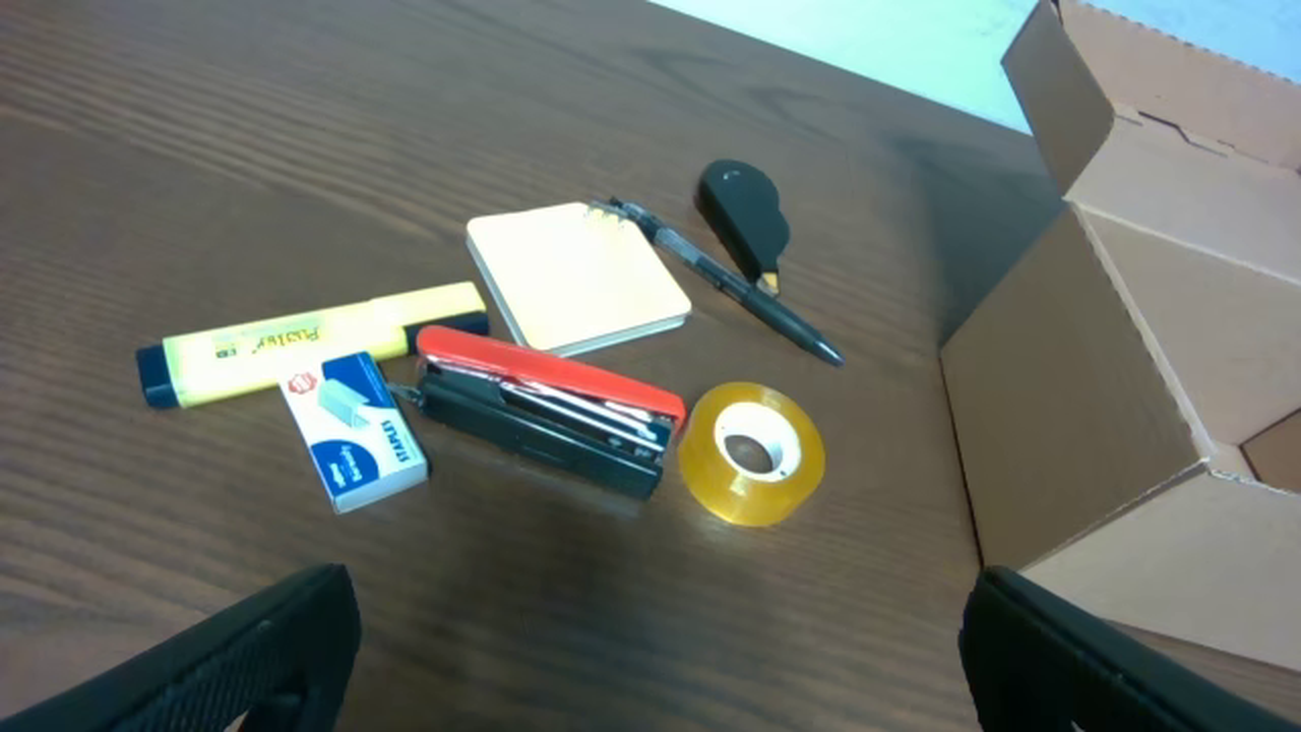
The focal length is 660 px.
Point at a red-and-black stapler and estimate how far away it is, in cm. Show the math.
Position in the image: (566, 413)
Edge pixels: (421, 357), (666, 450)
Apparent span = sqrt((666 - 421)^2 + (450 - 357)^2) = 262 px
Real span ≈ 9.5 cm
Depth = focal length * real span / apparent span = 660 * 9.5 / 262 = 23.9 cm
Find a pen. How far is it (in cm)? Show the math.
Position in the image: (765, 308)
Edge pixels: (609, 200), (841, 361)
Apparent span = sqrt((841 - 609)^2 + (361 - 200)^2) = 282 px
Real span ≈ 14.4 cm
Depth = focal length * real span / apparent span = 660 * 14.4 / 282 = 33.7 cm
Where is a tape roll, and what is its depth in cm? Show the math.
Position in the image: (747, 415)
Edge pixels: (699, 403), (799, 504)
Apparent span = sqrt((799 - 699)^2 + (504 - 403)^2) = 142 px
Real span ≈ 5.3 cm
Depth = focal length * real span / apparent span = 660 * 5.3 / 142 = 24.6 cm
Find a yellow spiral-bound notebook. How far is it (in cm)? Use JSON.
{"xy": [584, 287], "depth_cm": 29.4}
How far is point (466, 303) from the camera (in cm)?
26.4
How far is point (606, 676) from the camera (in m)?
0.205
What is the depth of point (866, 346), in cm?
33.8
